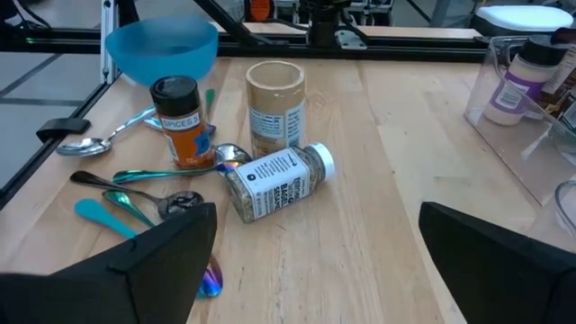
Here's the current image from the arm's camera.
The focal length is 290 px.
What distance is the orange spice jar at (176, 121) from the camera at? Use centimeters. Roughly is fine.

Approximately 28 cm

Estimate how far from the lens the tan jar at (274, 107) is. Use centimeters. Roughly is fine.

Approximately 28 cm

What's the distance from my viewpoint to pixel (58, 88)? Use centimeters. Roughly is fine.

Approximately 196 cm

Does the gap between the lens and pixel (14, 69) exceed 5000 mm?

No

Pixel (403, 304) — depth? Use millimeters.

Approximately 236 mm

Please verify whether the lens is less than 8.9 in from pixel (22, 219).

No

